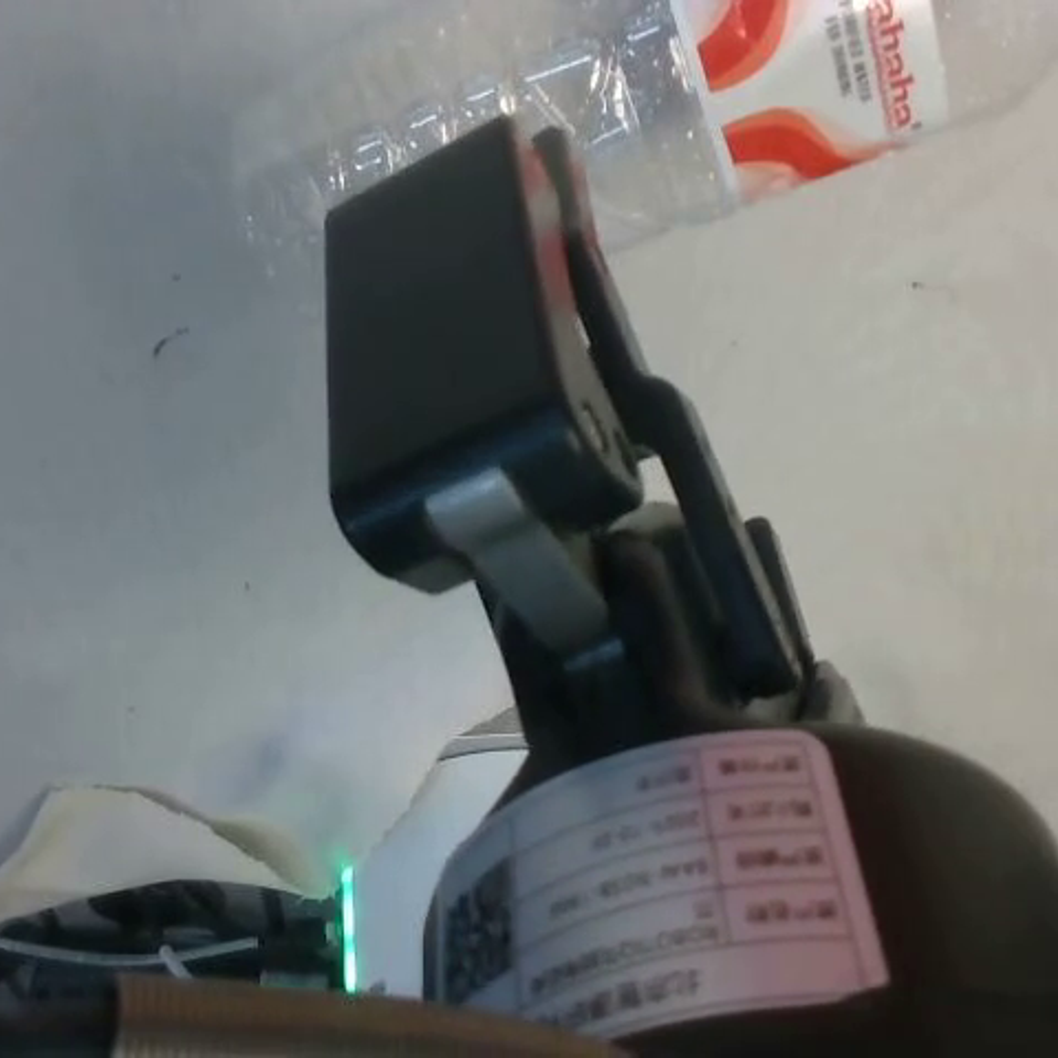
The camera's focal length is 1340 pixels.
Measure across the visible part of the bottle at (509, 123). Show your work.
True span ~ 18.1 cm
Edge pixels: (234, 131), (979, 112)
Span in the image = sqrt((979 - 234)**2 + (131 - 112)**2) = 745 px
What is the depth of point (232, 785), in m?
0.603
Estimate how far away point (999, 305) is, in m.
0.414
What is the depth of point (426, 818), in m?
0.580
